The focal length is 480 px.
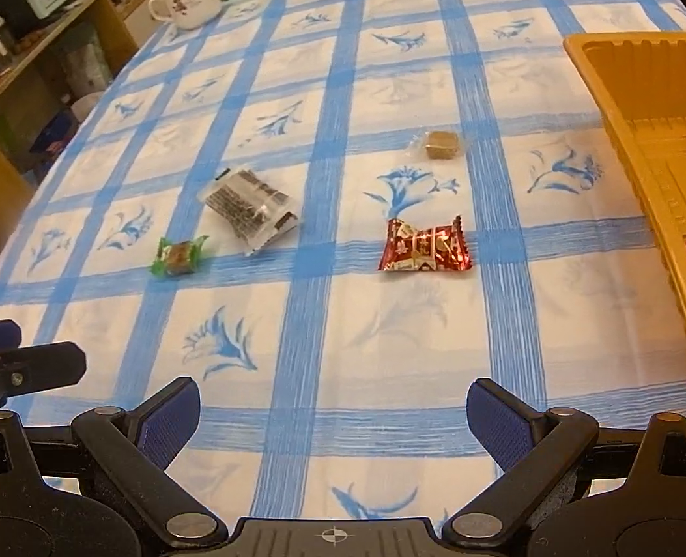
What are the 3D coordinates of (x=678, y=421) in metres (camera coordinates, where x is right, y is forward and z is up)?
(0.066, 0.076, -0.028)

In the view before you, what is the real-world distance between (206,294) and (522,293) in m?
0.208

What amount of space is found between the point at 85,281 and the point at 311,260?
210mm

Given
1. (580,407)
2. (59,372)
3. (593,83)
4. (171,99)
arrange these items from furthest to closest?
1. (171,99)
2. (593,83)
3. (580,407)
4. (59,372)

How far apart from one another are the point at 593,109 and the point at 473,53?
13.9 cm

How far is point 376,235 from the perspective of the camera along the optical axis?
0.319 meters

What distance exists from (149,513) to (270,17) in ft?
2.216

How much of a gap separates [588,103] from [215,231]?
1.032 ft

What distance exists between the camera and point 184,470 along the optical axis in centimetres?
25.6

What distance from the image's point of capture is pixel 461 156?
1.116ft

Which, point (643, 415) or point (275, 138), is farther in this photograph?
point (275, 138)

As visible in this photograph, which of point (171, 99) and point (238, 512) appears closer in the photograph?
point (238, 512)

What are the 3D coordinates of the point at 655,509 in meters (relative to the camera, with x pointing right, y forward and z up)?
(0.045, 0.054, -0.033)

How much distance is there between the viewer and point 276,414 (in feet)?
0.864

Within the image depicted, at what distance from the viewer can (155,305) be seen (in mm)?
338

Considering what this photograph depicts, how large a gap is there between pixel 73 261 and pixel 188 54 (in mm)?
363

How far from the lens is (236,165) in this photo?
40.8cm

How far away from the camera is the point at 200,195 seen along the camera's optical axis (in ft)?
1.230

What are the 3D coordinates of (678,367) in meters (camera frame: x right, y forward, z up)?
(0.177, 0.211, -0.048)

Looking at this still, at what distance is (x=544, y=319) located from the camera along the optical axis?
251mm

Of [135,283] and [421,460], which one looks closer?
[421,460]

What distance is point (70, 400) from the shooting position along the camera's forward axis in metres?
0.307

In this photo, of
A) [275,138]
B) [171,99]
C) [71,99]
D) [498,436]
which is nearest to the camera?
[498,436]
